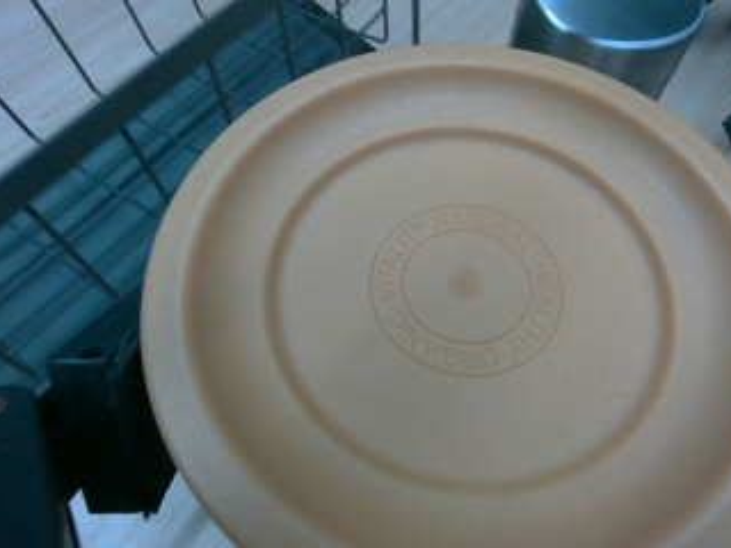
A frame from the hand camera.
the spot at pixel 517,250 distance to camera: 7.3 centimetres
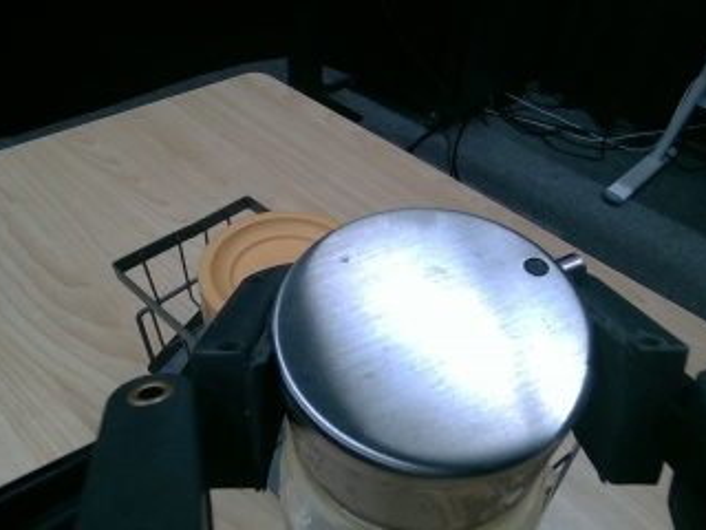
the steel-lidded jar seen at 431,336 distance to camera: 6.5 centimetres
